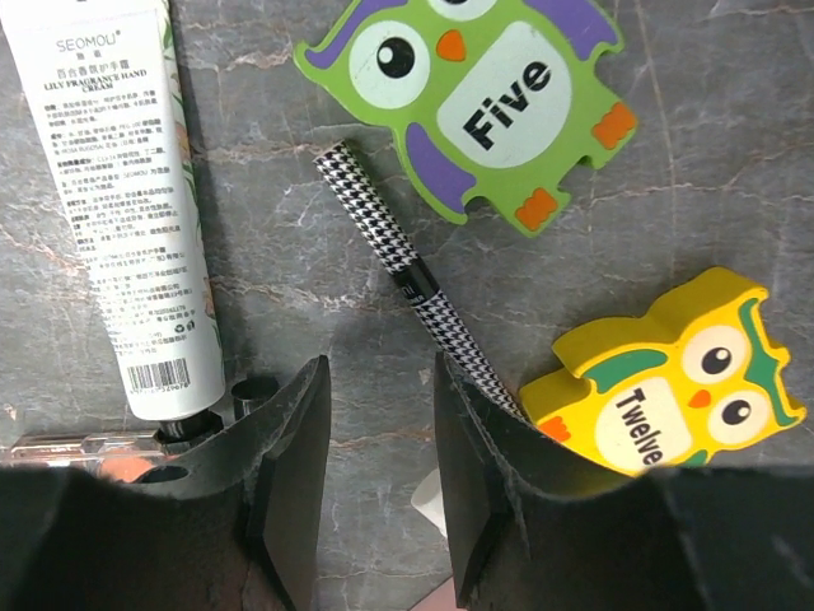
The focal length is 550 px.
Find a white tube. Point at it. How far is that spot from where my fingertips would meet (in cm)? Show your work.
Where the fingertips would meet: at (381, 369), depth ≈ 15.0 cm
White tube: at (92, 45), depth ≈ 12.5 cm
Ahead = object depth - fingertip depth = 12.5 - 15.0 = -2.5 cm
Right of the fingertips ≈ -6.6 cm
Down from the fingertips ≈ -7.7 cm
Straight-line distance = √(ahead² + right² + down²) = √((-2.5)² + (-6.6)² + (-7.7)²) = 10.4 cm
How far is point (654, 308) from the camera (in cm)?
15.8
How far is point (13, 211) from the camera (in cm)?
14.1
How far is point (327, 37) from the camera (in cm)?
13.0
